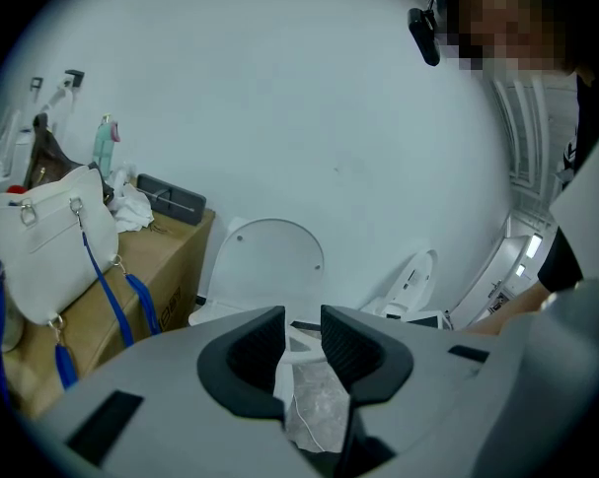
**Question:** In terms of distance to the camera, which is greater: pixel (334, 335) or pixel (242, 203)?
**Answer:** pixel (242, 203)

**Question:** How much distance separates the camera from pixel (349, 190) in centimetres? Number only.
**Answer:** 66.8

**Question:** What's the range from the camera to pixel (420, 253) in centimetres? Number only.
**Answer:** 88.5

